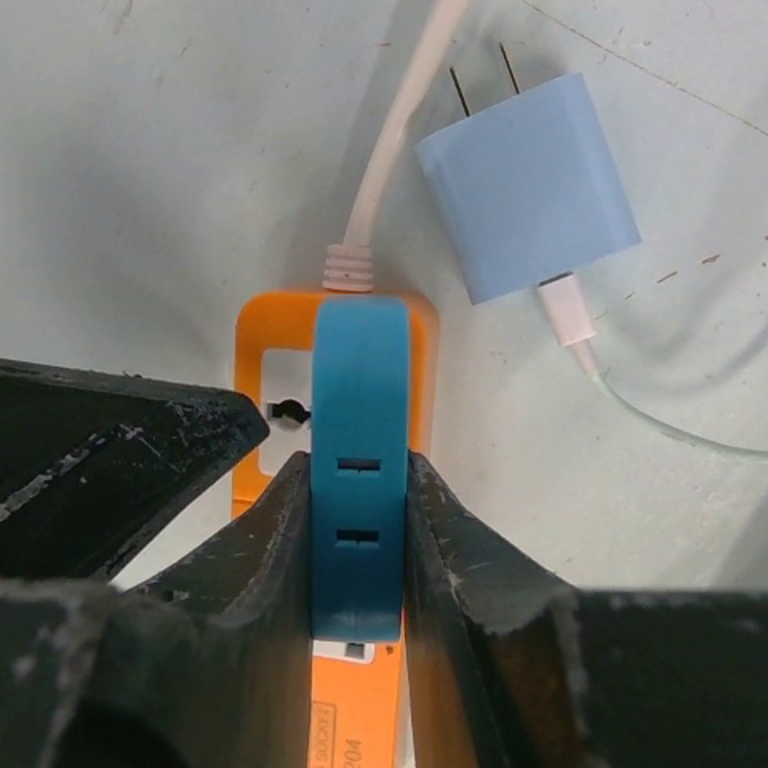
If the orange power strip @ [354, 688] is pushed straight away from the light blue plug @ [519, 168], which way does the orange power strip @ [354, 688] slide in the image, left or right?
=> Left.
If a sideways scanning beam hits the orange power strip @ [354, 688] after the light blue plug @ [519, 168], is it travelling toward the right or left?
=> Left.
